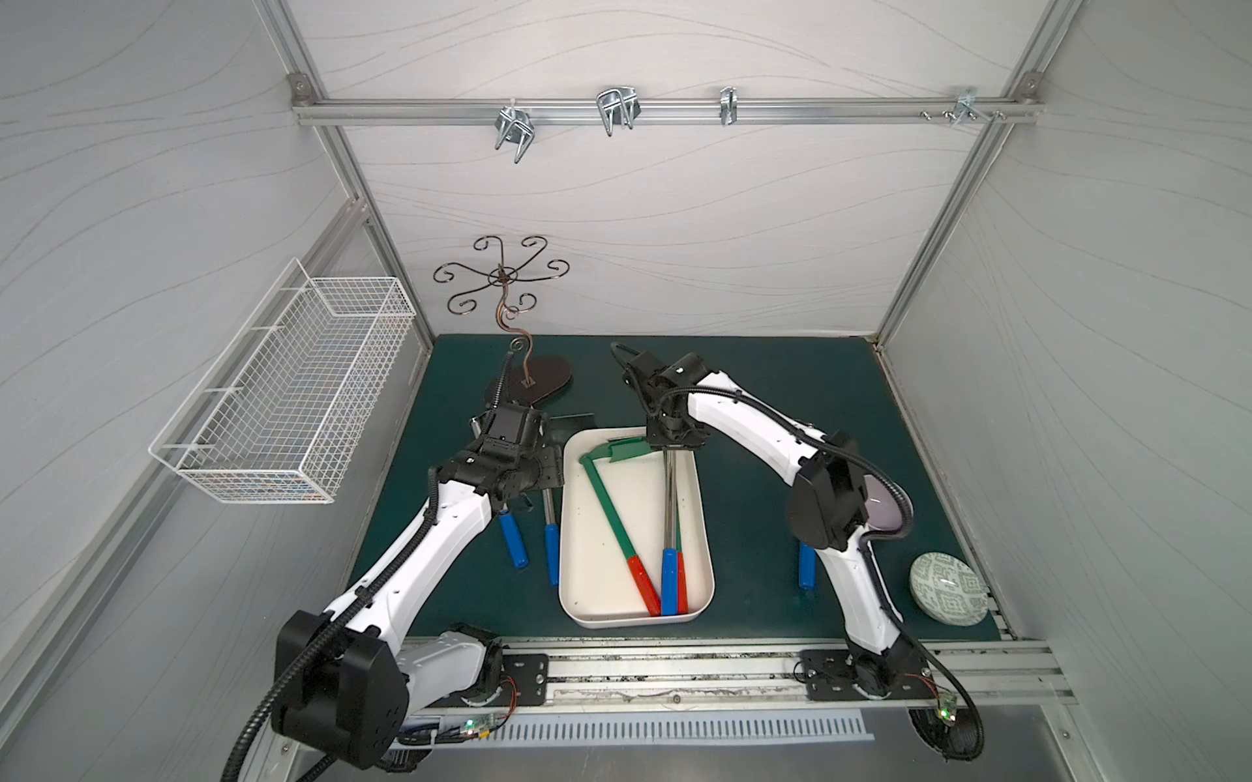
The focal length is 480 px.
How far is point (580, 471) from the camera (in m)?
0.988
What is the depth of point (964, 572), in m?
0.823
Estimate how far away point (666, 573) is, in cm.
81.7
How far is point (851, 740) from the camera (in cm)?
70.9
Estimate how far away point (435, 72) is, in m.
0.802
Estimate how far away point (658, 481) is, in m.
0.968
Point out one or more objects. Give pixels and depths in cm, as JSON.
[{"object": "white wire basket", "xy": [283, 410], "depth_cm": 70.2}, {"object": "metal clamp hook", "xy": [617, 107], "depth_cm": 78.5}, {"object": "white vented cable duct", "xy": [507, 728], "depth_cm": 71.3}, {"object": "metal clamp hook", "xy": [968, 104], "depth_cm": 77.9}, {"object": "green patterned bowl", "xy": [947, 587], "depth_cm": 83.6}, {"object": "aluminium cross rail", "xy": [516, 111], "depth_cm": 78.7}]
